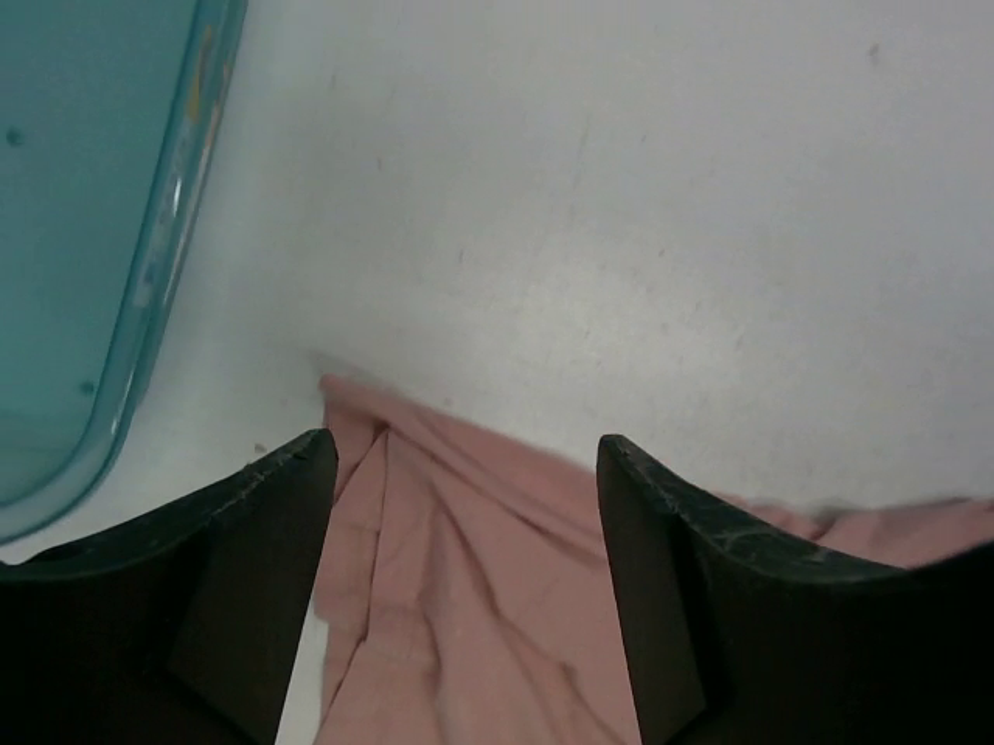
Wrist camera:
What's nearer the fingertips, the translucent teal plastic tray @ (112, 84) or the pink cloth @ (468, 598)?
The pink cloth, it's closer.
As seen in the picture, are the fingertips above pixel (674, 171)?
No.
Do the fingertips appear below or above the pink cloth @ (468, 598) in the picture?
The fingertips appear above the pink cloth @ (468, 598) in the picture.
